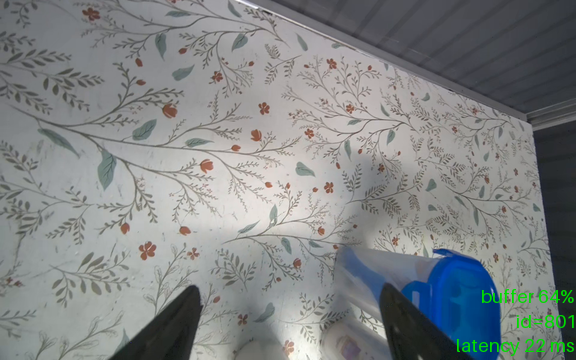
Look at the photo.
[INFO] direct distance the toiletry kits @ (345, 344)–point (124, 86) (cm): 37.1
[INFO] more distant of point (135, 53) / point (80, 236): point (135, 53)
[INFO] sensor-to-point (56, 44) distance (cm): 21.2
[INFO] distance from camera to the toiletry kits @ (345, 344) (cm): 22.8
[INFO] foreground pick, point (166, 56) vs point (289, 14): point (166, 56)
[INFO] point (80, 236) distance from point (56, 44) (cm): 19.0
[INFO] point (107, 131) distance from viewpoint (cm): 21.7
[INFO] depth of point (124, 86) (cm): 22.8
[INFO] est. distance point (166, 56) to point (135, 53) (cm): 3.2
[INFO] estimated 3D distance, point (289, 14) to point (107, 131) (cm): 29.8
